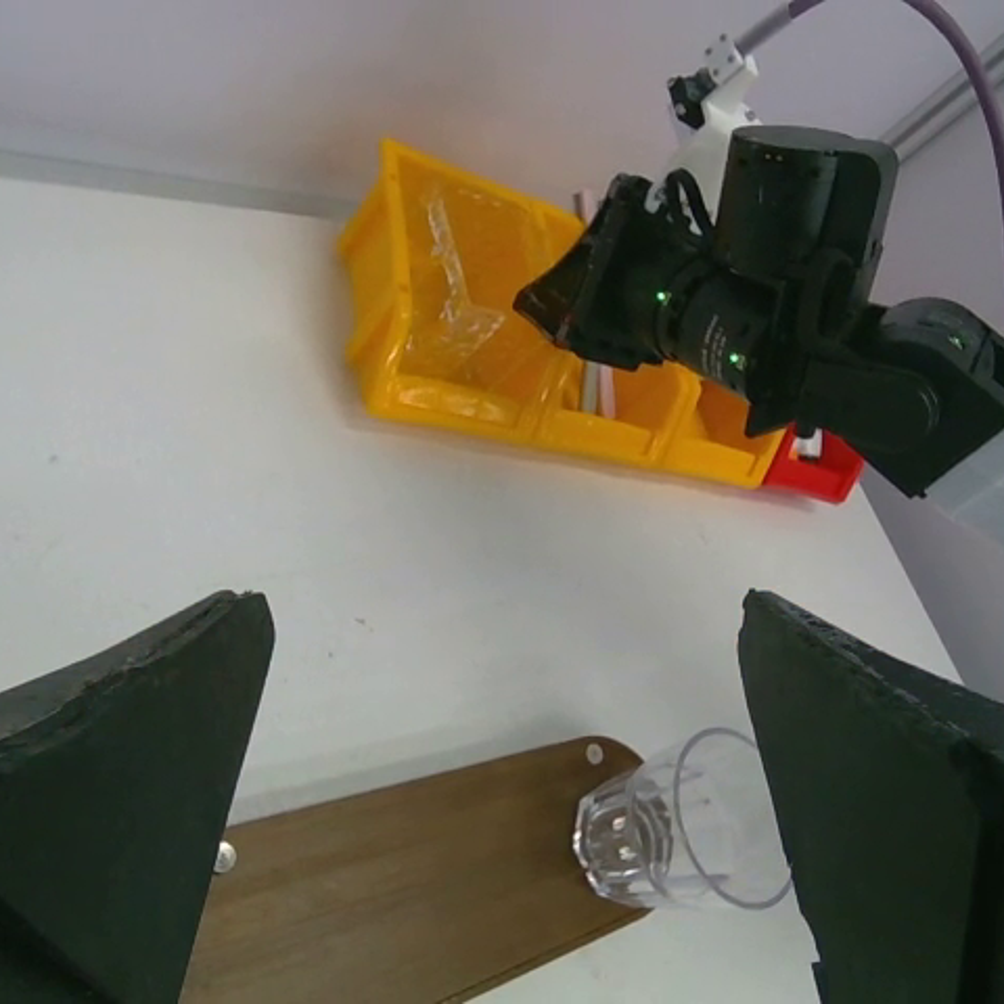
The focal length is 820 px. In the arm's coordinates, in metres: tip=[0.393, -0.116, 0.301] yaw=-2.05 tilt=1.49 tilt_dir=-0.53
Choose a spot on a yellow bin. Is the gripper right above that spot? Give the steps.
Yellow bin: at (442, 245)
Spot straight below the gripper: (140, 860)
Gap right in the image ≈ 0.084 m
Gap up in the image ≈ 0.386 m
Image right, in the arm's axes = (cos(yaw), sin(yaw)) = (cos(-2.05), sin(-2.05)) = (-0.461, -0.887)
Image up, in the arm's axes = (-sin(yaw), cos(yaw)) = (0.887, -0.461)
Move = gap right × image right + gap up × image up = 0.084 × (-0.461, -0.887) + 0.386 × (0.887, -0.461) = (0.304, -0.252) m
New position = tip + move = (0.393, -0.116) + (0.304, -0.252) = (0.697, -0.368) m
Length of the move = √(0.304² + (-0.252)²) = 0.395 m
Lined up (within 0.02 m)? 0.395 ≥ 0.02, so no
